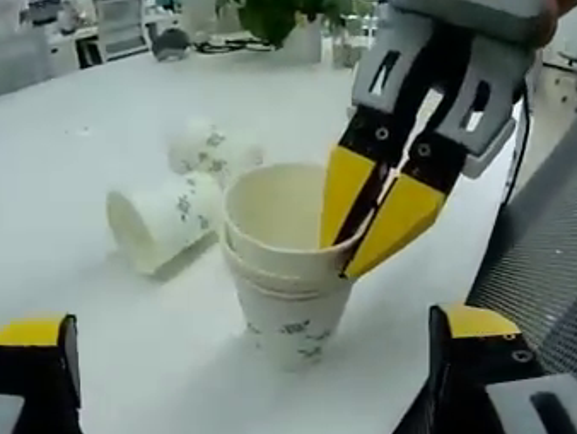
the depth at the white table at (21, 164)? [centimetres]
Approximately 44.5 cm.

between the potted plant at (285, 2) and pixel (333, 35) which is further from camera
Pixel (333, 35).

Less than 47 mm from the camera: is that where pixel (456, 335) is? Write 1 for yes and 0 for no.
0

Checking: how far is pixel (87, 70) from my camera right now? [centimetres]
Approximately 97.6 cm.

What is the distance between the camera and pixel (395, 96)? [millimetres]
Approximately 151 mm.

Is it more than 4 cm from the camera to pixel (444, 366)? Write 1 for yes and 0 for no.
1

